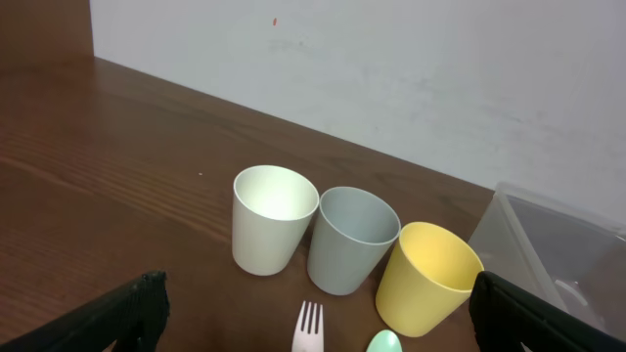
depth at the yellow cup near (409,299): 0.26 m
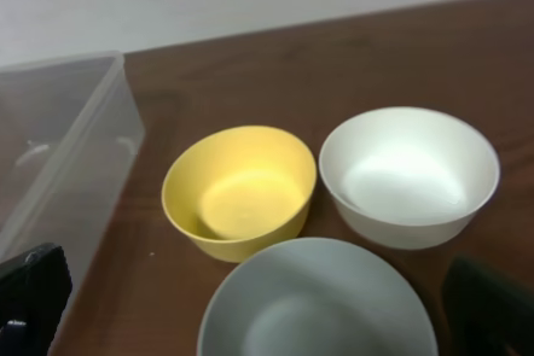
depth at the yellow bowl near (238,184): 0.35 m
